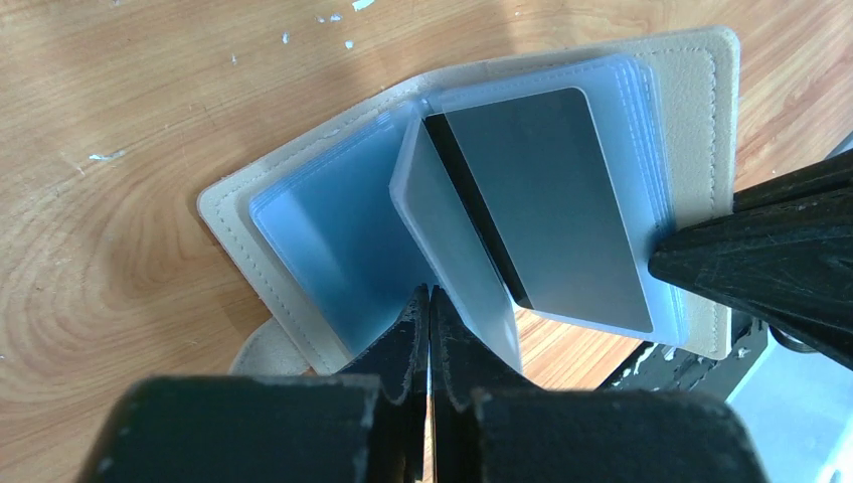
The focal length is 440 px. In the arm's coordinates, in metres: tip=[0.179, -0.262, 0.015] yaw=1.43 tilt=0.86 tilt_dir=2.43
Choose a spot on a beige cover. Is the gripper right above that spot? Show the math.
Beige cover: pixel (691, 57)
Going straight down, the gripper lands at: (416, 289)
Gap right in the image ≈ 0.018 m
Gap up in the image ≈ 0.067 m
Image right, in the arm's axes = (cos(yaw), sin(yaw)) = (cos(1.43), sin(1.43)) = (0.140, 0.990)
Image up, in the arm's axes = (-sin(yaw), cos(yaw)) = (-0.990, 0.140)
Move = gap right × image right + gap up × image up = 0.018 × (0.140, 0.990) + 0.067 × (-0.990, 0.140) = (-0.064, 0.027) m
New position = tip + move = (0.179, -0.262) + (-0.064, 0.027) = (0.115, -0.235) m
Distance to move = √((-0.064)² + 0.027²) = 0.069 m
Lined up (within 0.02 m)? 0.069 ≥ 0.02, so no
